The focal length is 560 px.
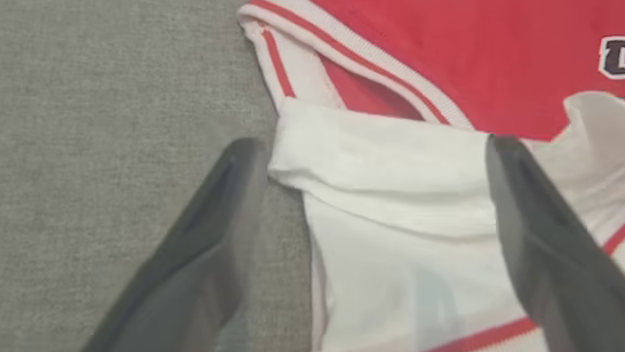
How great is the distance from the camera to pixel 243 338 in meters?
0.154

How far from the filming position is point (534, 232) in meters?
0.077

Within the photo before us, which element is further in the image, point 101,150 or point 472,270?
point 101,150

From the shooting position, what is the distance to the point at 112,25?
0.661 feet

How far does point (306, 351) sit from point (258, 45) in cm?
10.3

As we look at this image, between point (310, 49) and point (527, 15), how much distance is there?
10.0 cm

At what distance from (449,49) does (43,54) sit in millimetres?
142

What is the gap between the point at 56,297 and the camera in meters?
0.154

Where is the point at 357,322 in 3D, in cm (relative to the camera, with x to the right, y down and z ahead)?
(1.1, 3.5, 13.9)

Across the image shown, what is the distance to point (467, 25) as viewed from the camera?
0.715ft

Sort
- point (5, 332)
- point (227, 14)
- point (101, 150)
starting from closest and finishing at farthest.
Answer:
1. point (5, 332)
2. point (101, 150)
3. point (227, 14)

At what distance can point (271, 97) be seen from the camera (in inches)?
7.57

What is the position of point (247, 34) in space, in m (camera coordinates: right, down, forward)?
(-0.024, -0.053, 0.207)

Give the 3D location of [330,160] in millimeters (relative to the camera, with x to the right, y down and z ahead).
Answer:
(6, -5, 166)

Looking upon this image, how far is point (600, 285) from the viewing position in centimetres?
6.7

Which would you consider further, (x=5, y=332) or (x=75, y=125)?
(x=75, y=125)

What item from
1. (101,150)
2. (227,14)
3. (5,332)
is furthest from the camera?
(227,14)

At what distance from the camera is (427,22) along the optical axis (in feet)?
0.706

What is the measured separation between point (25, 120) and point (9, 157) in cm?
1.3

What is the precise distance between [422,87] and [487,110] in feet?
0.084

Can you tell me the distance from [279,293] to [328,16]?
0.333ft

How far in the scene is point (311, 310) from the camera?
16.0cm

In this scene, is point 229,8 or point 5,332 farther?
point 229,8
